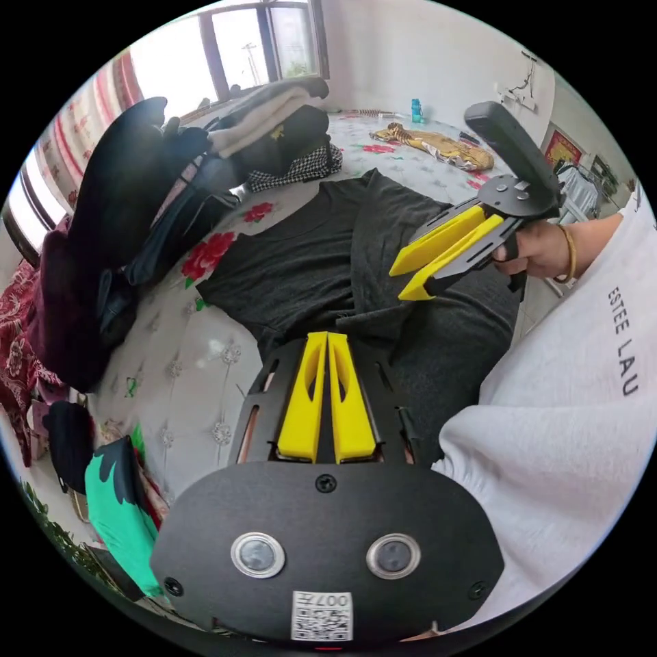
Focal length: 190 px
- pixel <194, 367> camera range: 0.249m
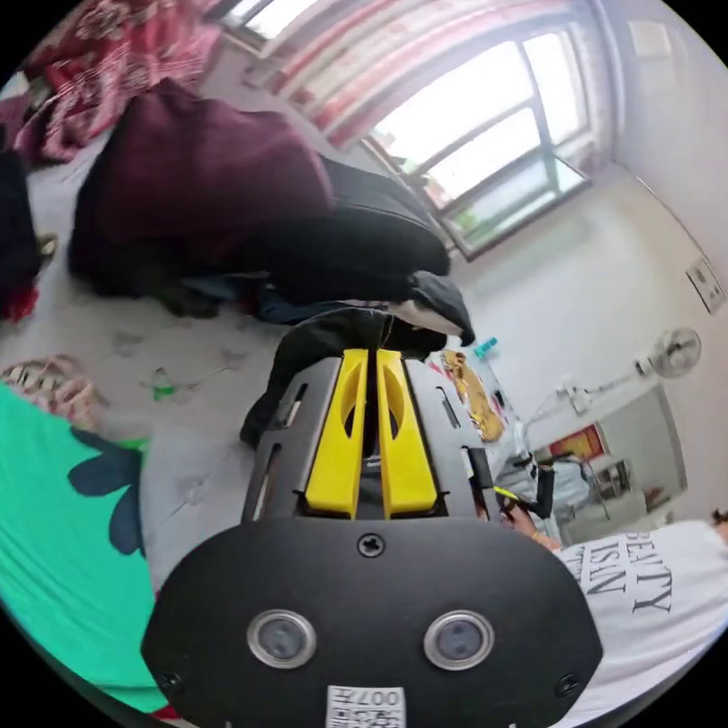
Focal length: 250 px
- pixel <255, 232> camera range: 0.297m
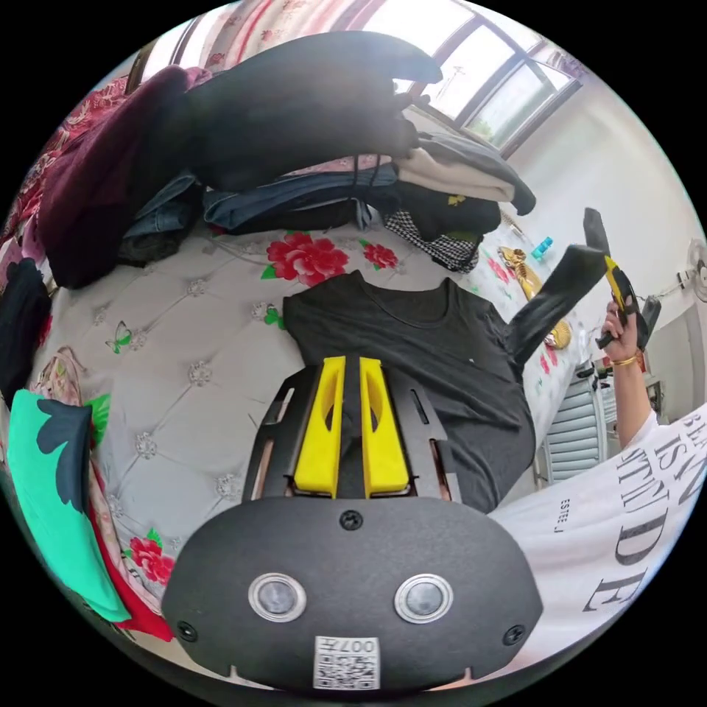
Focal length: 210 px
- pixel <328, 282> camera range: 0.306m
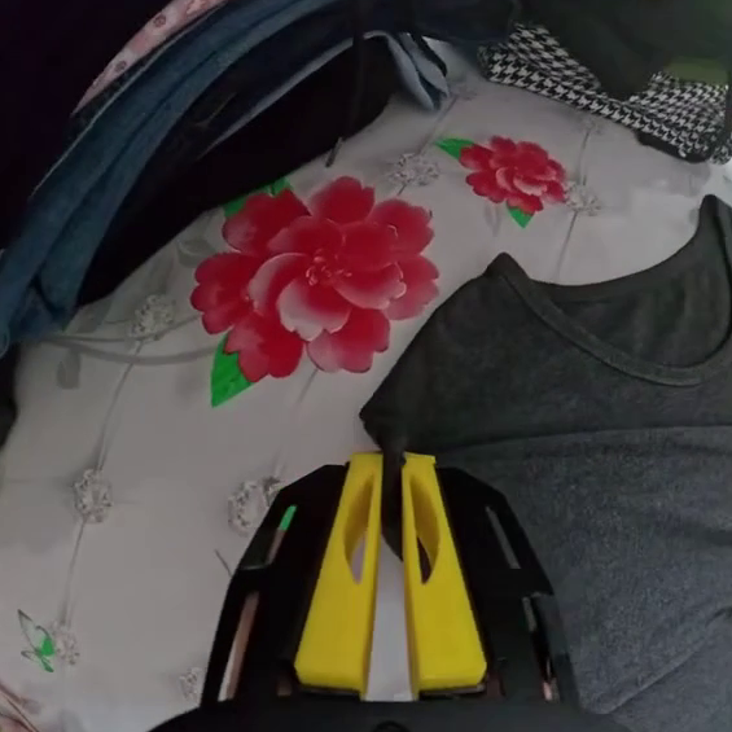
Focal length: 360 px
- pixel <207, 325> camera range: 0.198m
